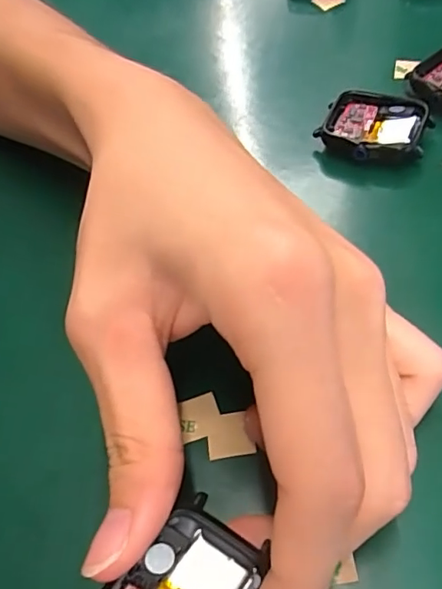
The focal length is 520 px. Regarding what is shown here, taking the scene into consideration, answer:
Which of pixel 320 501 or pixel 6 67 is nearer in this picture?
pixel 320 501

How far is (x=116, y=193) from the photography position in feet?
0.486

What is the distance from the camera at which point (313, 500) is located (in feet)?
0.338

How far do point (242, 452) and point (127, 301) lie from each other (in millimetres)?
63

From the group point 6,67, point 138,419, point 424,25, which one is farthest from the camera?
point 424,25

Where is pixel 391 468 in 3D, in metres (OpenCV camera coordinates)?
(0.041, 0.042, 0.116)

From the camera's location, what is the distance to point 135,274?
0.136 m

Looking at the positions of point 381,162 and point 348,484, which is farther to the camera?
point 381,162

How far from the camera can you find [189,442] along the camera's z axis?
0.547ft

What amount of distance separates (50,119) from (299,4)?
0.657 ft

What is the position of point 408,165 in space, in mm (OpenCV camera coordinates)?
(83, -54, 230)

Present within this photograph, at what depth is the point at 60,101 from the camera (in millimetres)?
192

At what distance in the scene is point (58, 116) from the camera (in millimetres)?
199

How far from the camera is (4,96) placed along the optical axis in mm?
227

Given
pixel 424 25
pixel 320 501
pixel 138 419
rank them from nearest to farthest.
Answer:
pixel 320 501 < pixel 138 419 < pixel 424 25

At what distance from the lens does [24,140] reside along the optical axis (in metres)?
0.252

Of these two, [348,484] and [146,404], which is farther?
[146,404]

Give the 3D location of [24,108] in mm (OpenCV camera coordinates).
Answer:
(-76, -71, 219)

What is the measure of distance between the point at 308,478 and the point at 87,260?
82 mm

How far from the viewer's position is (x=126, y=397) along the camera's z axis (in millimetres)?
127

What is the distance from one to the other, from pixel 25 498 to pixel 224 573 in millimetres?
68

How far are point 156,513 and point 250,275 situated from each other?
0.194ft

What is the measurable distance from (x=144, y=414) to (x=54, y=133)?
0.428 feet
